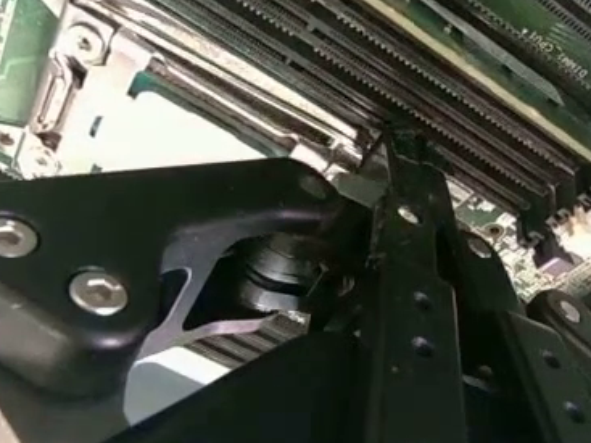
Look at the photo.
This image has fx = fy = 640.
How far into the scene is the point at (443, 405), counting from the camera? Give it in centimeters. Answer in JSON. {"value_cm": 7.3}
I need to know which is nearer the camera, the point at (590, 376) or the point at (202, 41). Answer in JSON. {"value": "point at (590, 376)"}
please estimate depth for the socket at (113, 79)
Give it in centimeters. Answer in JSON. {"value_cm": 15.6}
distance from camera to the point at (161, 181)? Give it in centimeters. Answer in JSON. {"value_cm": 9.5}
